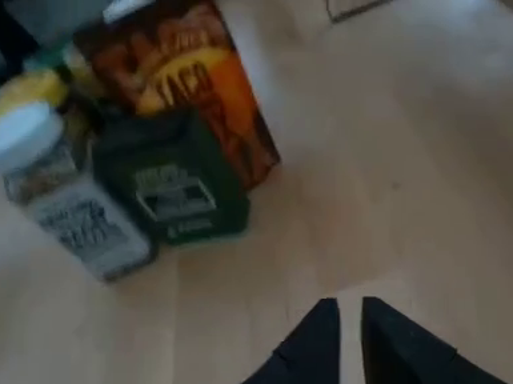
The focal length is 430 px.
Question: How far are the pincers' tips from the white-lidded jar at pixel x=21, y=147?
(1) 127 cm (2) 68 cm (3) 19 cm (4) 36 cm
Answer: (3) 19 cm

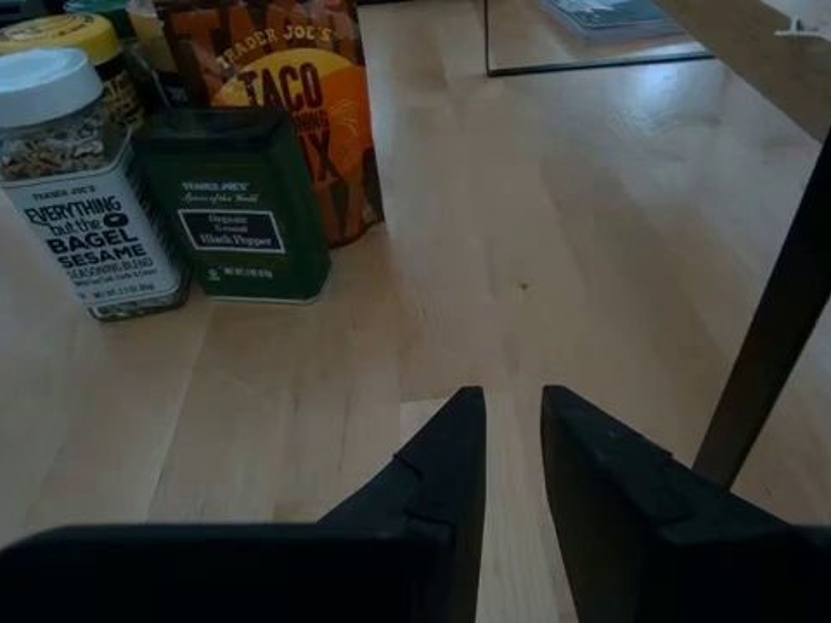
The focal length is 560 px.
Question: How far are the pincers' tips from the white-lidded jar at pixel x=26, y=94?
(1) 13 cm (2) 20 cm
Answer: (2) 20 cm

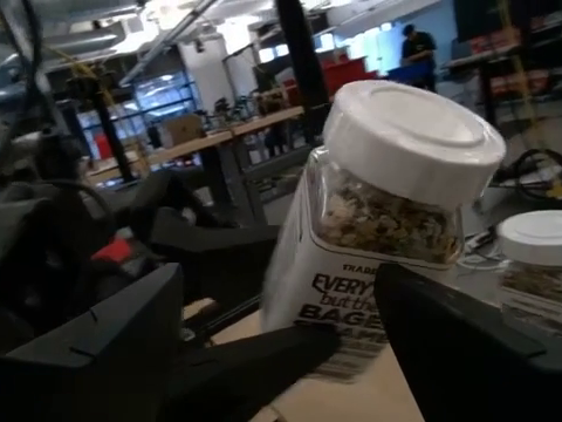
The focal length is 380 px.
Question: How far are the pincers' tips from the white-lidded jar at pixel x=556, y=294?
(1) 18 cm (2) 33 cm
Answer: (1) 18 cm

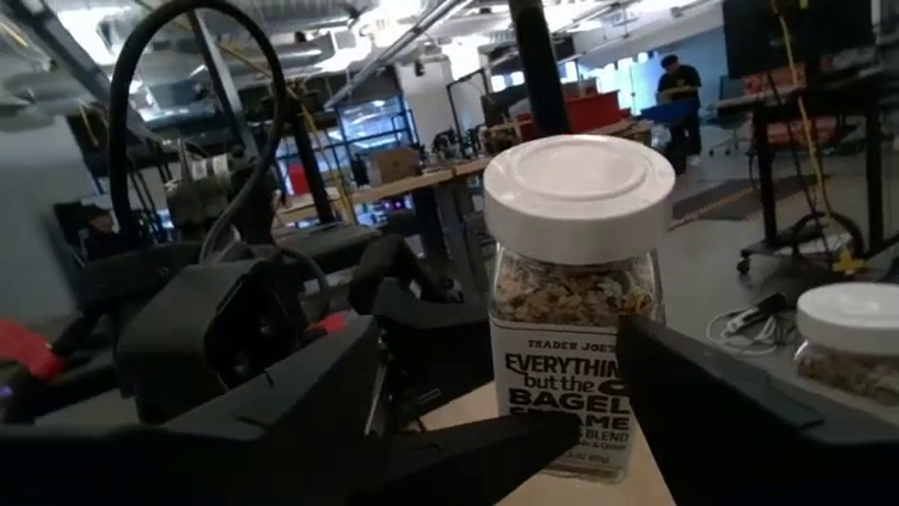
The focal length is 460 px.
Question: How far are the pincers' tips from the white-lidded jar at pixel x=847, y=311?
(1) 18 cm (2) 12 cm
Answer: (1) 18 cm

